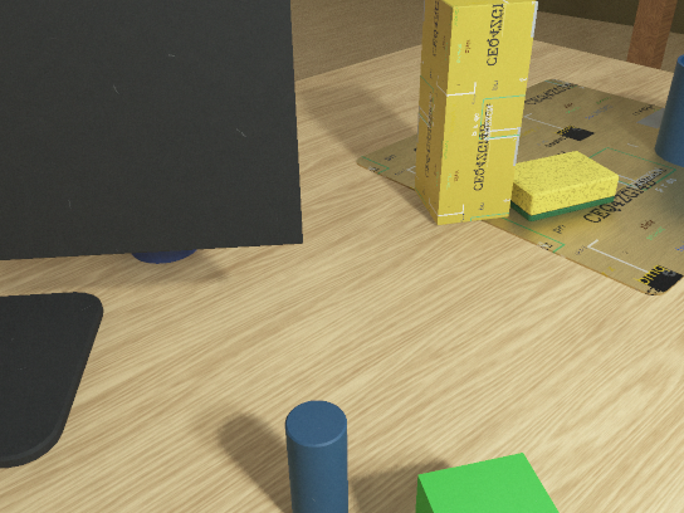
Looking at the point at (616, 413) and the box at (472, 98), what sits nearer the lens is the point at (616, 413).
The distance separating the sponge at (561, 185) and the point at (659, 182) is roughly 138 mm.
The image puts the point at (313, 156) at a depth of 769 mm.
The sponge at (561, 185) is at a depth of 634 mm.
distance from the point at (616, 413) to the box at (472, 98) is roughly 277 mm
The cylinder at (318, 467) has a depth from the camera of 334 mm.
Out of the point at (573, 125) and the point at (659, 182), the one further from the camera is the point at (573, 125).
